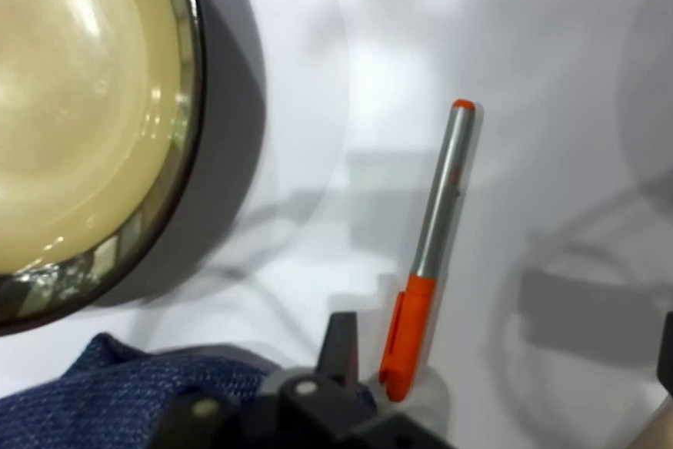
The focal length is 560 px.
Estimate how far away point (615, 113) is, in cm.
24.1
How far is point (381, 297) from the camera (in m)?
0.265
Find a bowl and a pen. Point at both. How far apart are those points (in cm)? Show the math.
Bowl: pixel (28, 135), depth ≈ 22.9 cm
Pen: pixel (440, 212), depth ≈ 24.5 cm
Offset in the image plane ≈ 17.0 cm
Depth offset = 24.5 − 22.9 = 1.6 cm
Distance = √(offset in the image plane² + depth offset²) = √(17.0² + 1.6²) = 17.1 cm
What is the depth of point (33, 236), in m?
0.230
